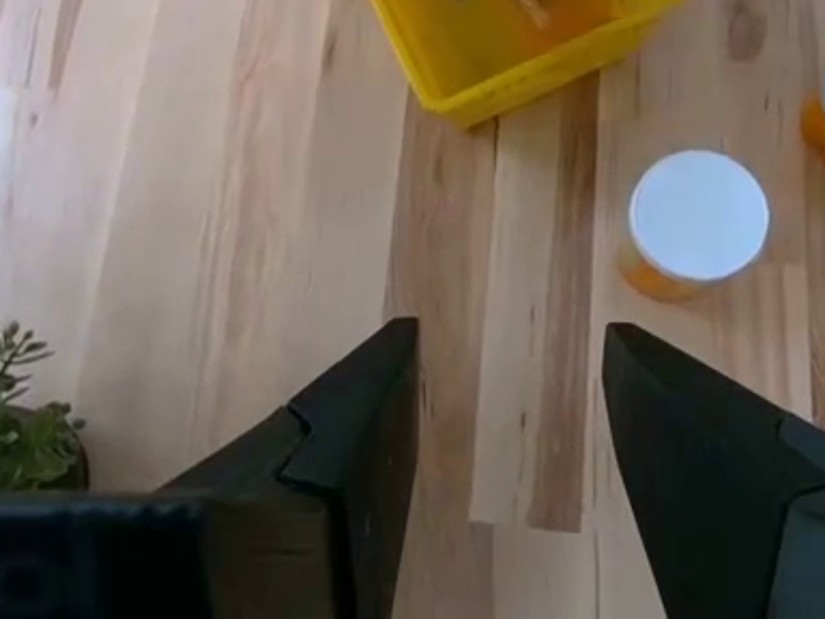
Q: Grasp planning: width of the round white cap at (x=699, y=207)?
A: 0.045 m
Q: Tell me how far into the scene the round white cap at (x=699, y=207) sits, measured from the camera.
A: 0.234 m
